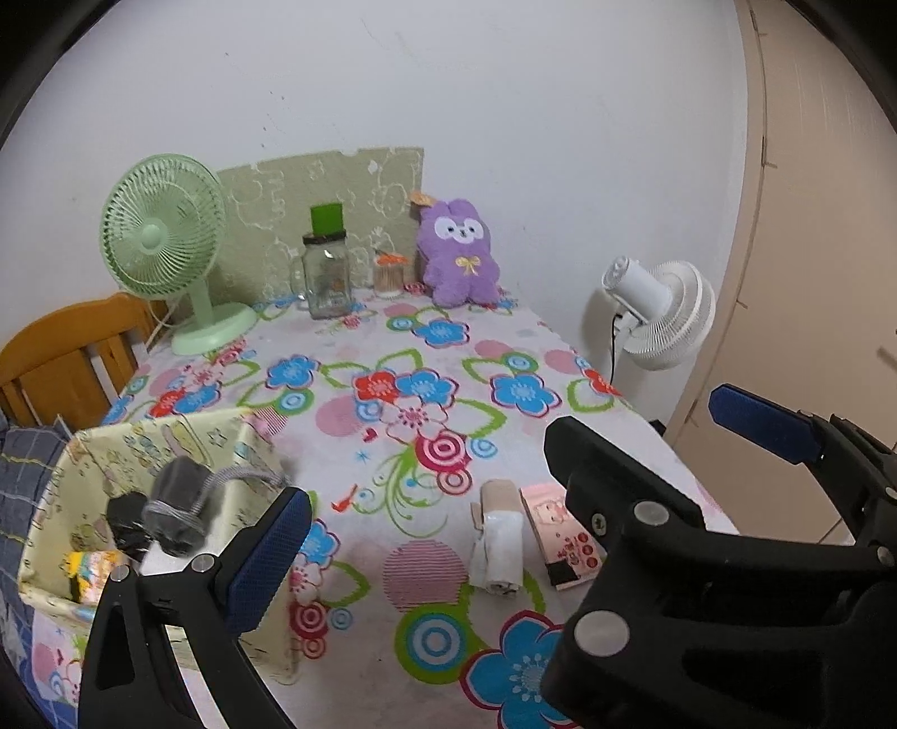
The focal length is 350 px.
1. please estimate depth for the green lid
0.453m.
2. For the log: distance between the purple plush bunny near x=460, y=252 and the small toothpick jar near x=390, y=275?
Looks like 0.132m.
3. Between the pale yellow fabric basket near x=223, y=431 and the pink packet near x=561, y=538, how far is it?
Best guess: 0.251m.
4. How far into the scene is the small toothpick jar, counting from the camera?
It's 0.587m away.
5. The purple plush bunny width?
I'd estimate 0.131m.
